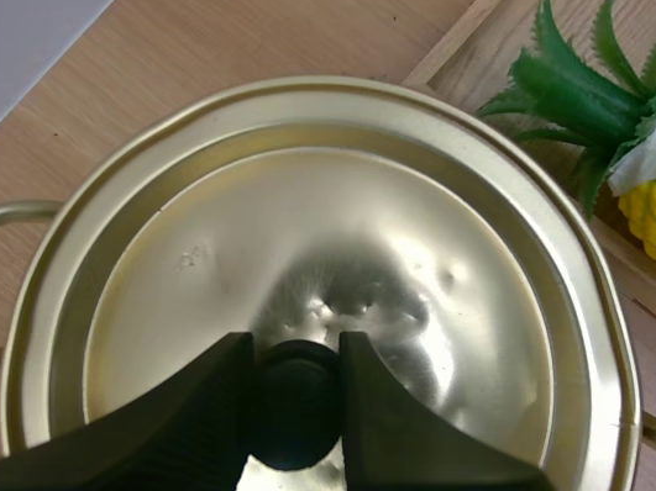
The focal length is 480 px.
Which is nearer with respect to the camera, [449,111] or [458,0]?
[449,111]

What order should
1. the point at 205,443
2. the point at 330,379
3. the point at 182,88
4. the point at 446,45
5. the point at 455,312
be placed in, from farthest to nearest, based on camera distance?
the point at 182,88
the point at 446,45
the point at 455,312
the point at 330,379
the point at 205,443

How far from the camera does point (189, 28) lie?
0.235m

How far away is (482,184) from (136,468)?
105mm

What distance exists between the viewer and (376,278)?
13.7 cm

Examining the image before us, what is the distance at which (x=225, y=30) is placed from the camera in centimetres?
23.3

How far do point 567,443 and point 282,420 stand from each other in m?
0.077

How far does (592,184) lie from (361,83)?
0.294 feet

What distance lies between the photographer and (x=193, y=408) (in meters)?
0.088

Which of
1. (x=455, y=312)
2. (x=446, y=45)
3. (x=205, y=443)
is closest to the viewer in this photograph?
(x=205, y=443)

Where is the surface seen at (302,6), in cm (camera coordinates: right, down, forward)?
(-1.2, -11.6, 23.0)

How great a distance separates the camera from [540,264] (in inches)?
5.06

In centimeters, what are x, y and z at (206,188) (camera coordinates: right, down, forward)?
(-3.6, -1.7, 14.4)

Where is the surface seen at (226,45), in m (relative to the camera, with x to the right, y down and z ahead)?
(-0.049, -0.097, 0.232)

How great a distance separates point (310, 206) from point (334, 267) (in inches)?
0.74

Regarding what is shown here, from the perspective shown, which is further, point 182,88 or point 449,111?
point 182,88

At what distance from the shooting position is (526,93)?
149 mm

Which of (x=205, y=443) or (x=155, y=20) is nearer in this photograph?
(x=205, y=443)

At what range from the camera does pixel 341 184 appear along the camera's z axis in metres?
0.139

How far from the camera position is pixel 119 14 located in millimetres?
240

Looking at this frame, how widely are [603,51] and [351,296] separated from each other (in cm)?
12.3

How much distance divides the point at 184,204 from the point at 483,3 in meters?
0.148

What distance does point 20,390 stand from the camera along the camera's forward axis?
0.450ft
